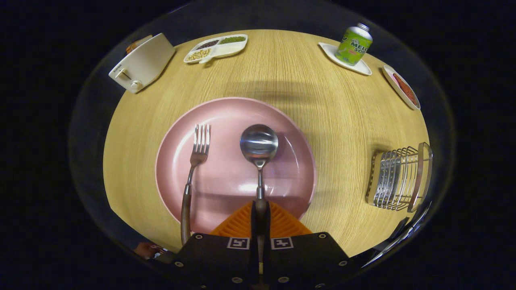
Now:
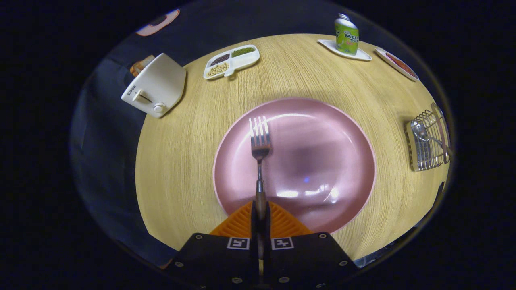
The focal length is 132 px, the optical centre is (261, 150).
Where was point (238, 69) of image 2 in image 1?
[217, 58]
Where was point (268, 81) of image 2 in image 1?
[239, 75]
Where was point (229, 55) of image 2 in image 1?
[218, 42]
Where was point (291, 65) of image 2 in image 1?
[271, 61]
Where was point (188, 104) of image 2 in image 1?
[161, 84]
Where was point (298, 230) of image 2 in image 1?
on the gripper
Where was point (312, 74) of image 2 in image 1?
[289, 75]
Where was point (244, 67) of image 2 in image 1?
[223, 56]
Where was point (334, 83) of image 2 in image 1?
[309, 89]
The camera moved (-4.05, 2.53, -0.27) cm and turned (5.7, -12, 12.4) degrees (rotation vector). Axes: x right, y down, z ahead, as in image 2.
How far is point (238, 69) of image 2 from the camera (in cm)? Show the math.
Same point in image 1: (217, 58)
Lens distortion: too large to triangulate
Estimated depth ≈ 25.6 cm
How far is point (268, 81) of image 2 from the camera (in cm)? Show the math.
Same point in image 1: (239, 75)
Lens distortion: too large to triangulate
Estimated depth ≈ 22.6 cm
